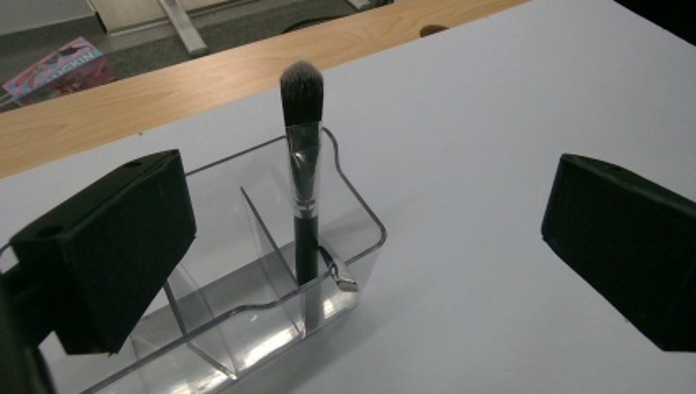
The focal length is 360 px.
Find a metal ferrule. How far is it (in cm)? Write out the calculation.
Location: (302, 133)
Endpoints: (291, 169), (317, 169)
Span in the image = 317 − 291 = 26 px
Real span ≈ 1.2 cm
Depth = focal length × real span ÷ span in the image = 360 × 1.2 ÷ 26 = 16.6 cm
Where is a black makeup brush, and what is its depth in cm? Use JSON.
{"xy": [301, 77], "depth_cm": 14.3}
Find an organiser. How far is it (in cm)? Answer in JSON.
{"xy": [230, 314], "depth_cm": 11.6}
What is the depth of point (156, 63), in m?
1.300
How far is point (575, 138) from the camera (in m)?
0.323
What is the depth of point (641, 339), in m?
0.224
